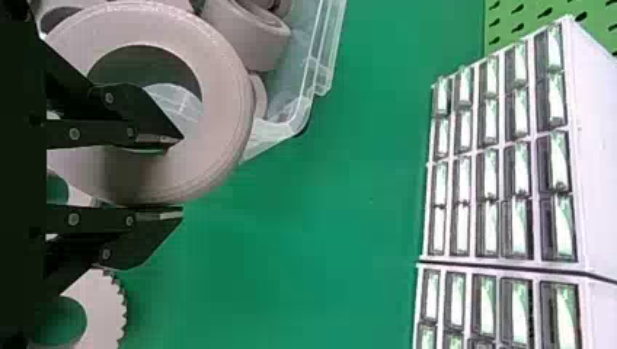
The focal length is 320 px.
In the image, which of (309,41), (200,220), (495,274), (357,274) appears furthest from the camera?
(357,274)

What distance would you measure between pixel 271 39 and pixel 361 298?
359mm

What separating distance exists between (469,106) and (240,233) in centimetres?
40.6

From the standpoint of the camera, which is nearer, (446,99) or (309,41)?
(309,41)

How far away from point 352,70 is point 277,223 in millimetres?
284

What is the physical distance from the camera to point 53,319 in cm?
28.8

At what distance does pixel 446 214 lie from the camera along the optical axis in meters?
0.485

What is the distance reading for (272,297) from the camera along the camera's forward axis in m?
0.386

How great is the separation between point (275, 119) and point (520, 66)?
1.197 ft

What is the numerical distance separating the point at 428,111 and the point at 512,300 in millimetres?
348

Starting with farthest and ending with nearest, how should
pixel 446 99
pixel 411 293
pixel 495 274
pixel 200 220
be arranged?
pixel 446 99, pixel 411 293, pixel 495 274, pixel 200 220

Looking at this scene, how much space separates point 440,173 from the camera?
20.45 inches

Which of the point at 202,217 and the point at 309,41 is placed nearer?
the point at 309,41

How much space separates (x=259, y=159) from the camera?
1.345 feet

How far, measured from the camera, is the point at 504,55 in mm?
478

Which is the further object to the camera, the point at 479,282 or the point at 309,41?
the point at 479,282

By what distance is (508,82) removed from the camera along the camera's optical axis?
458 millimetres

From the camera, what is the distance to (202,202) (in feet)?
1.204

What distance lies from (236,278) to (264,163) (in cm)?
14.6

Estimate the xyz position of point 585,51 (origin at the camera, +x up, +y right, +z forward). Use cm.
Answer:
(17.1, 37.4, 42.2)

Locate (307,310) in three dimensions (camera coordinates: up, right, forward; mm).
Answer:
(-172, -3, 405)

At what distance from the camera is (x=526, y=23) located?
631 millimetres

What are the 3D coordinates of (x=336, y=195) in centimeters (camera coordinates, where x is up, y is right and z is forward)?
(-2.6, 3.9, 45.8)
